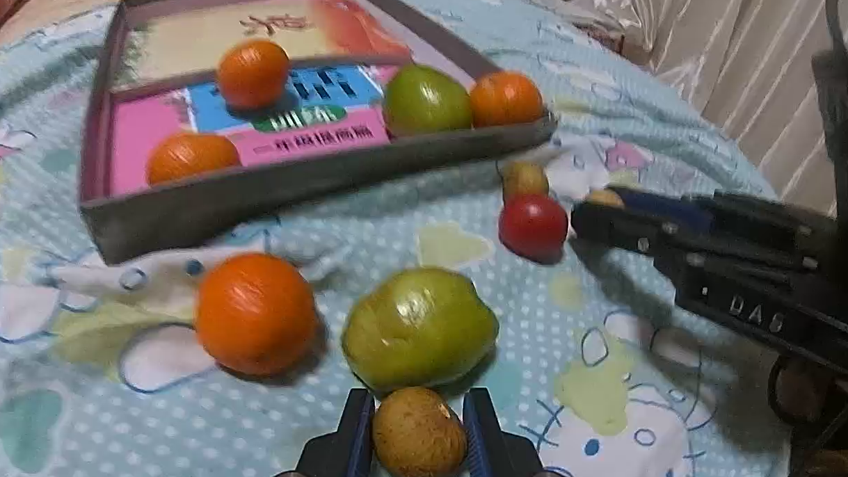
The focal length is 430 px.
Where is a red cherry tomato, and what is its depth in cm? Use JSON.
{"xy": [531, 220], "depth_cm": 17.1}
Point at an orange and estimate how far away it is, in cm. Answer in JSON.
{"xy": [257, 314], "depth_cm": 11.5}
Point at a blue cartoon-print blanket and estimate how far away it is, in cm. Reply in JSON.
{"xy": [83, 427], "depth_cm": 9.1}
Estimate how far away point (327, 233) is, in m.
0.15
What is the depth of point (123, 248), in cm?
12.7
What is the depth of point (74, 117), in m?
0.17
